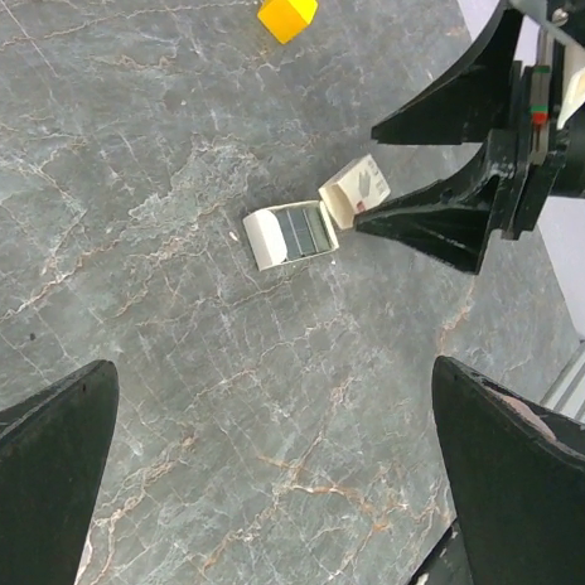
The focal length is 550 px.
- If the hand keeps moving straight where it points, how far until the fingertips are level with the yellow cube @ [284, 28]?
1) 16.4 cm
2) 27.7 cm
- 2
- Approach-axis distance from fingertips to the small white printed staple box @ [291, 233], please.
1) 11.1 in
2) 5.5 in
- 2
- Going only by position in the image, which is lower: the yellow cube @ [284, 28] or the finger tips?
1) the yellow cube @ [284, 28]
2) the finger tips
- 2
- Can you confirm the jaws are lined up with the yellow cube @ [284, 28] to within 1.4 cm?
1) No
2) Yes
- 1
